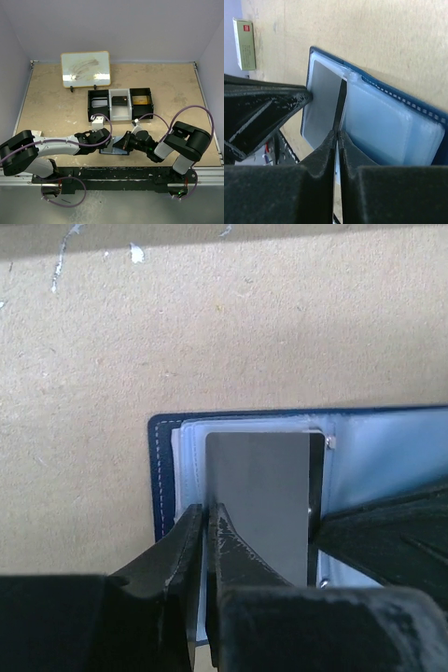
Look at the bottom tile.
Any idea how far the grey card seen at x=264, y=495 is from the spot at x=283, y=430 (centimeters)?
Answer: Close to 3.0 centimeters.
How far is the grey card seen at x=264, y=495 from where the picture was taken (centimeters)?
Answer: Close to 16.2 centimeters.
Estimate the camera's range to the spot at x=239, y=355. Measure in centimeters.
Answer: 15.4 centimeters.
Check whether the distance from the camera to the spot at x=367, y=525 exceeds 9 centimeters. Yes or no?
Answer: Yes
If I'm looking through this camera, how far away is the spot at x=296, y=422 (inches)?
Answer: I'd estimate 6.4 inches.
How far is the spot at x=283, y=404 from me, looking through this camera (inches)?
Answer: 6.4 inches.
